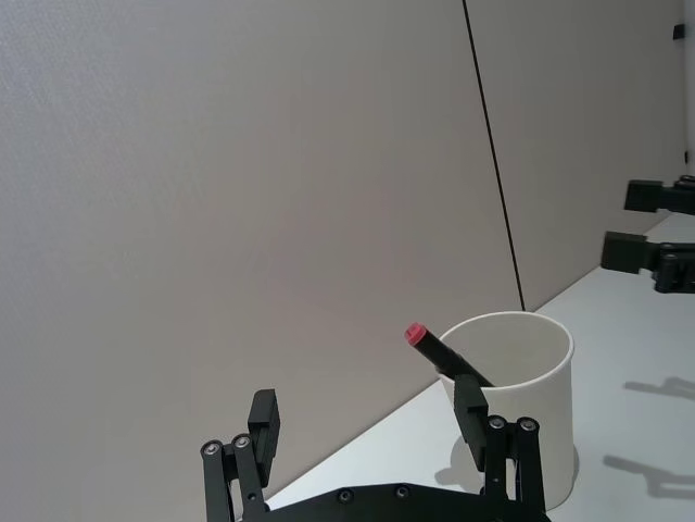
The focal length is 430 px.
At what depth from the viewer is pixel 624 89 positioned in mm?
563

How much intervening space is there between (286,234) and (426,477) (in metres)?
0.226

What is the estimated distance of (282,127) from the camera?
1.061ft

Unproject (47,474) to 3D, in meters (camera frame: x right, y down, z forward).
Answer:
(-0.188, 0.137, 0.264)

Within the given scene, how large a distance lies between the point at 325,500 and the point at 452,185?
0.352 meters

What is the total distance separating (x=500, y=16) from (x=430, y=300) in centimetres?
29.4

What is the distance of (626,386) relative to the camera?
37.6 centimetres

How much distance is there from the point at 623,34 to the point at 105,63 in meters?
0.603

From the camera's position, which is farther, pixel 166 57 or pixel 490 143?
pixel 490 143

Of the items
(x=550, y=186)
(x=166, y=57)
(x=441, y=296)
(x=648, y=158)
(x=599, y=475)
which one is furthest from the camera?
(x=648, y=158)

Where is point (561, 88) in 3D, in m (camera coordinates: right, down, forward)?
(0.247, -0.193, 0.493)

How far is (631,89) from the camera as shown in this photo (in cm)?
57.1

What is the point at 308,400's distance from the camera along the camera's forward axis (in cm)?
36.0

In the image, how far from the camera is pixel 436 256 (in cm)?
41.9

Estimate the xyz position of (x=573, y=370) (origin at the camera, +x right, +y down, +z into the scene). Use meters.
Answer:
(0.219, 0.112, 0.413)

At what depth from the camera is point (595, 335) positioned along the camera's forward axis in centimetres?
45.3

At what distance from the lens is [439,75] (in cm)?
39.7

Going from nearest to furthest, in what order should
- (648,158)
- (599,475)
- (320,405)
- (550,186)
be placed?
(599,475), (320,405), (550,186), (648,158)

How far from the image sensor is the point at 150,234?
0.282 m

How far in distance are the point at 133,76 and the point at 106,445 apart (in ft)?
0.786

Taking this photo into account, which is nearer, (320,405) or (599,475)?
(599,475)

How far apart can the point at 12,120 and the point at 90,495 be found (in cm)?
23.8

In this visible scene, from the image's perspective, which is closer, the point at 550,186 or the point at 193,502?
the point at 193,502
